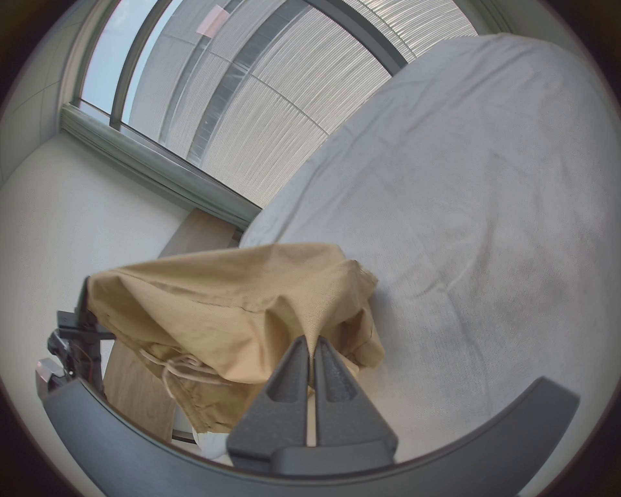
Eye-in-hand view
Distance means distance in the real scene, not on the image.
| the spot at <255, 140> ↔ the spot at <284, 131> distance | 19.9 cm |
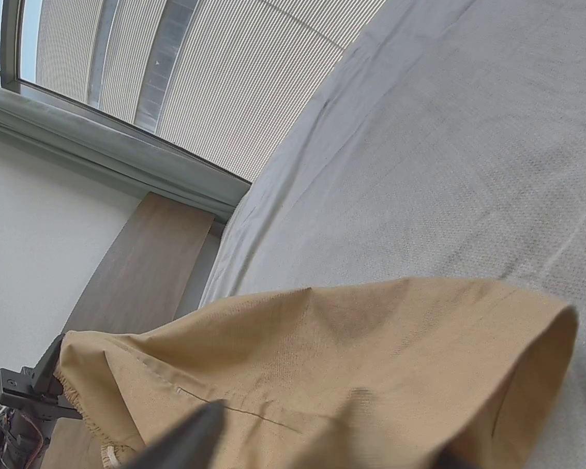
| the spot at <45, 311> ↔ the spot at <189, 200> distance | 85.0 cm |
